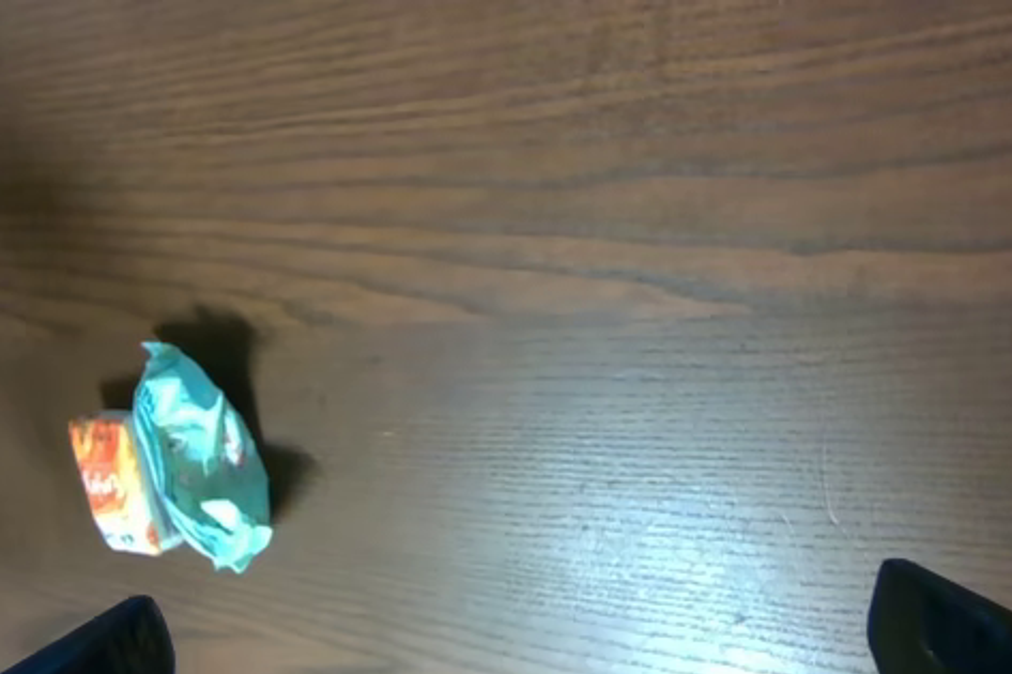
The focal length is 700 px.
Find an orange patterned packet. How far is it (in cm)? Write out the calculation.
Location: (135, 531)
Edge pixels: (92, 417), (146, 552)
Size in the image = √((146 - 92)² + (552 - 417)²) = 145 px
True size ≈ 7.6 cm
Depth = focal length · true size / size in the image = 700 · 7.6 / 145 = 36.7 cm
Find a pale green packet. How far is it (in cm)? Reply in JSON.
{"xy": [197, 448], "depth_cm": 32.9}
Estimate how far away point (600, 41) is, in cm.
25.3
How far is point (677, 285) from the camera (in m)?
0.264
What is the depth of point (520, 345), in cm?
29.4
